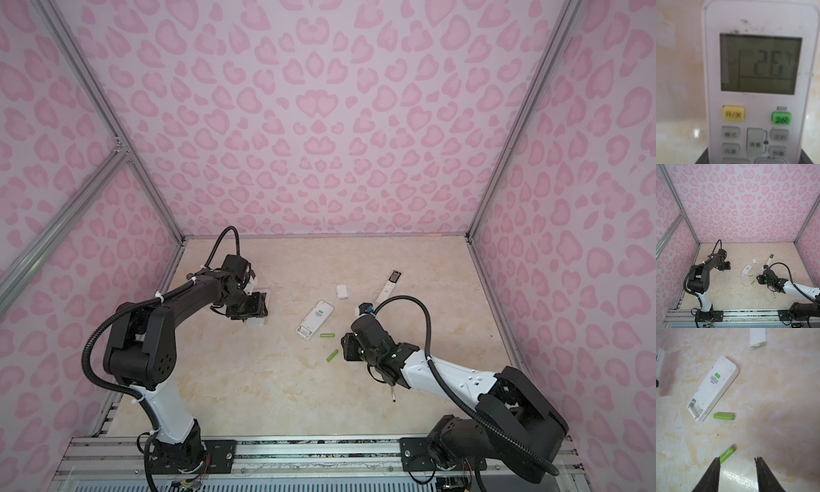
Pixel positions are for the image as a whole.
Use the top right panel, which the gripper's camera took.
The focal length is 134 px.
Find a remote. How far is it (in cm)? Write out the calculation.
Pixel: (760, 86)
Endpoints: (705, 96), (808, 96)
Span in pixels = 808 - 705 = 103 px
True span ≈ 5.2 cm
Distance from the camera = focal length × true span / span in pixels = 134 × 5.2 / 103 = 6.8 cm
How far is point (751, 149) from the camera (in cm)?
7.5
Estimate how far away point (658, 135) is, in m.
0.111
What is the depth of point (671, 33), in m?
0.095
